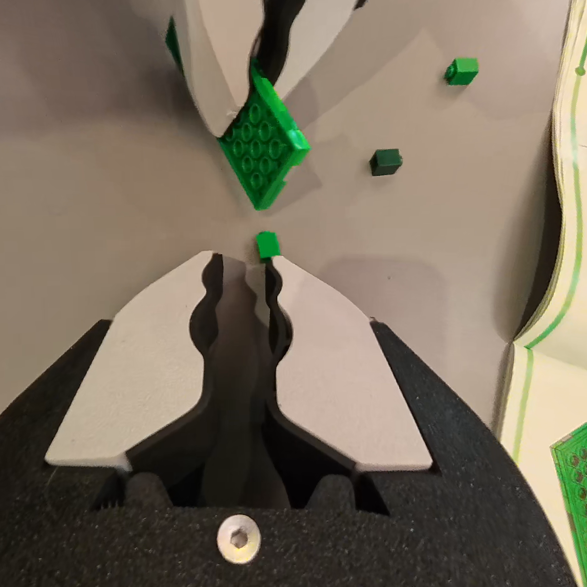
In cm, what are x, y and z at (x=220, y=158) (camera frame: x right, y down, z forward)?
(-3.3, -5.9, 15.7)

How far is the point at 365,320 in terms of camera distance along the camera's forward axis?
0.10 meters

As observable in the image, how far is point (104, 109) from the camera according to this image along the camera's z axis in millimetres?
154

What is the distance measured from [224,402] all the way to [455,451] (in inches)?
3.37

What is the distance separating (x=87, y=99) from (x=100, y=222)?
0.06 metres

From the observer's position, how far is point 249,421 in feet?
0.44

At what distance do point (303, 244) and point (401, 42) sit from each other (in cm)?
11.6

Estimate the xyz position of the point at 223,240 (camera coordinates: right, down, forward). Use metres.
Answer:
(-0.030, -0.022, 0.149)

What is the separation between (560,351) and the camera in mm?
154

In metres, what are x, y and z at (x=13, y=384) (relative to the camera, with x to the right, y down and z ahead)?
(-0.105, 0.034, 0.123)

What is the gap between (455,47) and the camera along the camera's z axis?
18.8cm

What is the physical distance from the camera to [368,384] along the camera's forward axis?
0.08 m

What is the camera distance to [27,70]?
0.500ft

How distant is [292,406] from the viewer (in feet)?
0.24

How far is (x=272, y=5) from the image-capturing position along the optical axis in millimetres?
119

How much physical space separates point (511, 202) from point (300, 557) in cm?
17.0
